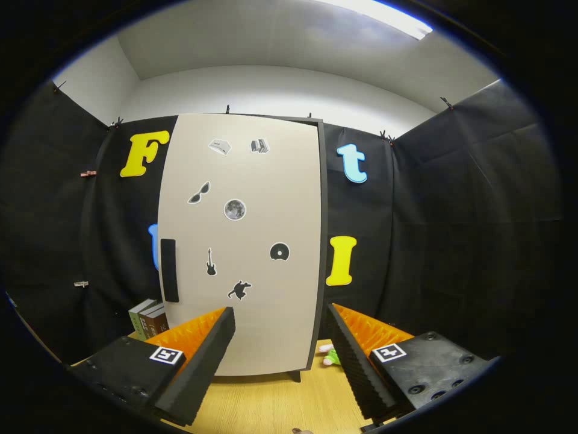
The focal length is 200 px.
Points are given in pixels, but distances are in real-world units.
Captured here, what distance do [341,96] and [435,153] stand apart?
83.9 cm

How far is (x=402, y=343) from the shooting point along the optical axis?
2.52 inches

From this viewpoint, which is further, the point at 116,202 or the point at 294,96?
the point at 294,96

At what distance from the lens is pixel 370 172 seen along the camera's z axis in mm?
1131

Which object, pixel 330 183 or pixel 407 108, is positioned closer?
pixel 330 183

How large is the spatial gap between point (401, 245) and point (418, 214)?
0.24 m

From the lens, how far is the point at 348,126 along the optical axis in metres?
1.16

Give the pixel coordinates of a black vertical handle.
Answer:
(169,270)

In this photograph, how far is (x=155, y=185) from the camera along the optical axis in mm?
749

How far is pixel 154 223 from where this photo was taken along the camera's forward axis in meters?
0.74

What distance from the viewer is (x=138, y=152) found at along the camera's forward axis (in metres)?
0.74

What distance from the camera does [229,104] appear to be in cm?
98.0

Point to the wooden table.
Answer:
(276, 401)

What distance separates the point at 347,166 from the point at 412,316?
42.74 inches

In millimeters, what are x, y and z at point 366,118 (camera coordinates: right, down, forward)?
(573, -832, 1202)

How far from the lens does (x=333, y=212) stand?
106.1cm

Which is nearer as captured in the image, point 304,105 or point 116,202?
point 116,202

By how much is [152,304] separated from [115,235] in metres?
0.45

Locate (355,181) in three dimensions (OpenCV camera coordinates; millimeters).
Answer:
(391, -239, 1099)
